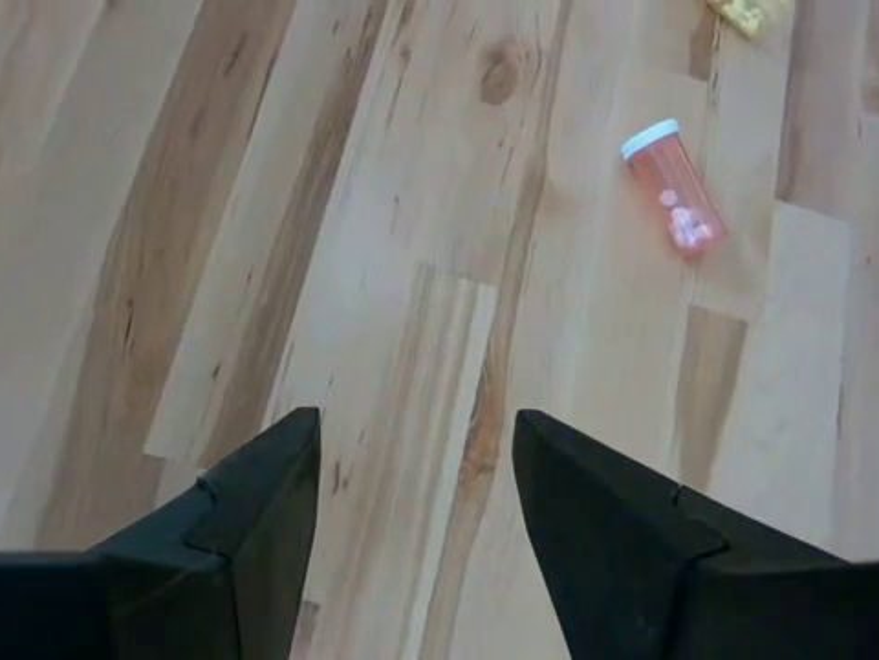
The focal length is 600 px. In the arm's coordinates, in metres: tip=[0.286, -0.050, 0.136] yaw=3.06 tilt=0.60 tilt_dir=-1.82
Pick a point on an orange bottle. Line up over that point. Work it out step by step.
Orange bottle: pixel (656, 156)
Spot straight below the gripper: (358, 462)
Gap right in the picture ≈ 0.153 m
Gap up in the picture ≈ 0.153 m
Picture right, in the arm's axes = (cos(yaw), sin(yaw)) = (cos(3.06), sin(3.06)) = (-0.997, 0.082)
Picture up, in the arm's axes = (-sin(yaw), cos(yaw)) = (-0.082, -0.997)
Move = gap right × picture right + gap up × picture up = 0.153 × (-0.997, 0.082) + 0.153 × (-0.082, -0.997) = (-0.165, -0.140) m
Goal = tip + move = (0.286, -0.050) + (-0.165, -0.140) = (0.121, -0.190) m
Distance to move = √((-0.165)² + (-0.140)²) = 0.216 m
Lined up already (within 0.02 m)? 0.216 ≥ 0.02, so no
